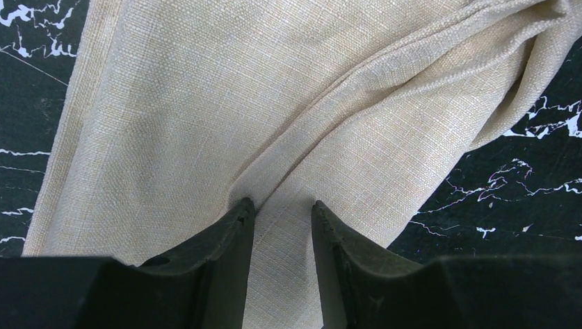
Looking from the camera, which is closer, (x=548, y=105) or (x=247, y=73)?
(x=247, y=73)

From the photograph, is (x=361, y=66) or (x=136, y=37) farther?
(x=361, y=66)

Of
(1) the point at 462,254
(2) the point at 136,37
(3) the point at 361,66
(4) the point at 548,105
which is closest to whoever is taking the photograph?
(2) the point at 136,37

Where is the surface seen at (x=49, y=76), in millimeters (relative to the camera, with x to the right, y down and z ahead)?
(-93, -34, 113)

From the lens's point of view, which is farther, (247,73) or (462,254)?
(462,254)

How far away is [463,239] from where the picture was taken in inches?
7.80

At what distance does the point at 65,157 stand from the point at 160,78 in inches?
2.07

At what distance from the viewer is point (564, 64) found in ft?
0.543

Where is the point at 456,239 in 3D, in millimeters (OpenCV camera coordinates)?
(108, 49, 196)

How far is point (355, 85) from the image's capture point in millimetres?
128

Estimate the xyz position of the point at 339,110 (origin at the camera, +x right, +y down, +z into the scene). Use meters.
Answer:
(0.021, -0.024, 0.133)

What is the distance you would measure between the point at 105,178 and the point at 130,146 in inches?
0.64

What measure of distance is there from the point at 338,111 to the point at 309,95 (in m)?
0.015

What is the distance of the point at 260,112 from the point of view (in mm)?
130

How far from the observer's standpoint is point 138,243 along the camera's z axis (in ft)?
0.439

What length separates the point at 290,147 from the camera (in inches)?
5.29

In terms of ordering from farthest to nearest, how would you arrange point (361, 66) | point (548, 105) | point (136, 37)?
point (548, 105) > point (361, 66) > point (136, 37)

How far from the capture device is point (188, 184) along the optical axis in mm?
133

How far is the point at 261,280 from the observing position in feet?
0.496

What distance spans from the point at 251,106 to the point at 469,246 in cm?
17.6

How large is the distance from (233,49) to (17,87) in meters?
0.084

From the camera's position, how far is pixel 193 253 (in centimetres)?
7.9

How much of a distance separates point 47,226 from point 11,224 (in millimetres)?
17
